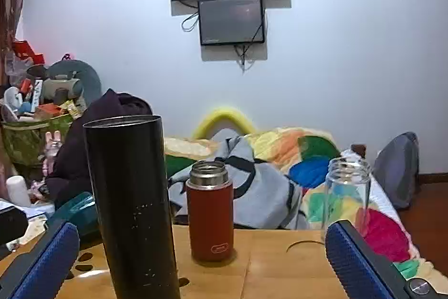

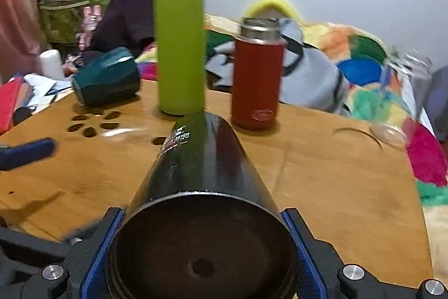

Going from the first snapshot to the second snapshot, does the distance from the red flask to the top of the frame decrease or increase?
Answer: decrease
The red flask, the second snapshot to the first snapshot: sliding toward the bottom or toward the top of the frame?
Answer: toward the bottom
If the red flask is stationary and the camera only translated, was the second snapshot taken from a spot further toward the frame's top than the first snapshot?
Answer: no
